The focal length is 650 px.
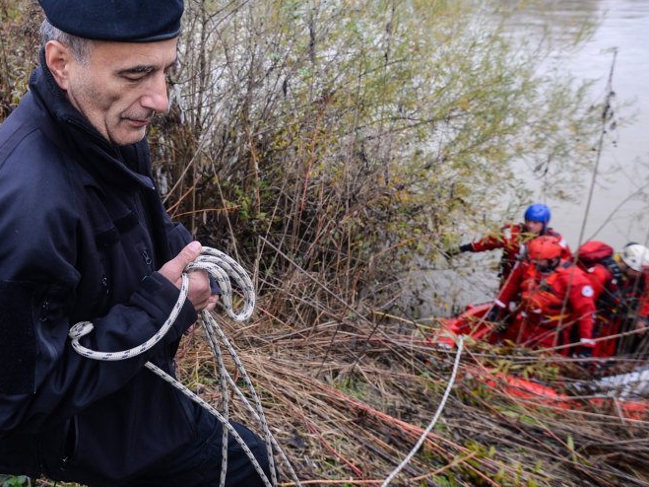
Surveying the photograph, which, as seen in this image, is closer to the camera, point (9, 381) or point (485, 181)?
point (9, 381)

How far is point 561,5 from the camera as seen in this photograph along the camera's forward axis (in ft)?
42.0

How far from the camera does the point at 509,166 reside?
710cm

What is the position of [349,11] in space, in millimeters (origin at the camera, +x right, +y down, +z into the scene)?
(207, -1949, 5424)

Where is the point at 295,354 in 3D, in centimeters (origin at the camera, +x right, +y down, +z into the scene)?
(-16, 62, 360)

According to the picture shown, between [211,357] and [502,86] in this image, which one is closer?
[211,357]

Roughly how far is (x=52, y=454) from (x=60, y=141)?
2.25 feet

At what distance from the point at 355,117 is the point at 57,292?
3.96 m

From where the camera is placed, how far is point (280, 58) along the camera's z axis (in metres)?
4.87

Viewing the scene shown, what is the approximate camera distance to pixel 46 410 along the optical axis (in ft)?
4.15

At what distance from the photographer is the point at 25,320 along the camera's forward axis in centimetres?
121

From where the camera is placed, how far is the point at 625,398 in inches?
150

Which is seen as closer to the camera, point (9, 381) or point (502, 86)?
point (9, 381)

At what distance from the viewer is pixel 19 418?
1.24 meters

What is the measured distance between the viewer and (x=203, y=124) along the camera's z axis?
4930 millimetres

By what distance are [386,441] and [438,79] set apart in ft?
13.8

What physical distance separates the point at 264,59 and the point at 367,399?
9.34 ft

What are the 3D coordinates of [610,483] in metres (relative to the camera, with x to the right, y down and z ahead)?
(1.28, 1.07, 2.89)

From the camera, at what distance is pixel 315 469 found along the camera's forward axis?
2626 millimetres

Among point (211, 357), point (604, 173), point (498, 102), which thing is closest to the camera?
point (211, 357)

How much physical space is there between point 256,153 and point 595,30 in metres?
4.51

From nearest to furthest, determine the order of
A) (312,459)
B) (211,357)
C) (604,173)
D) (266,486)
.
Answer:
(266,486) < (312,459) < (211,357) < (604,173)

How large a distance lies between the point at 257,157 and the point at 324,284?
4.26ft
